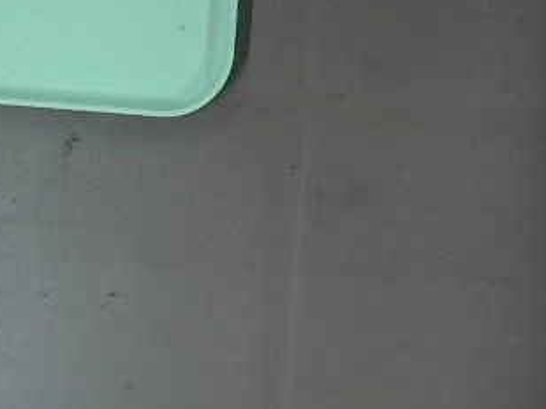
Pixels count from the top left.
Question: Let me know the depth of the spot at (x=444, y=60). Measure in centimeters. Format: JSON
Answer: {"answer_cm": 42.8}

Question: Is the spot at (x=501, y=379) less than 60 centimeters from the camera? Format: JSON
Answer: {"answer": true}

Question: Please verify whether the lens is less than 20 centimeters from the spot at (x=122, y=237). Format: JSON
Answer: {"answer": false}

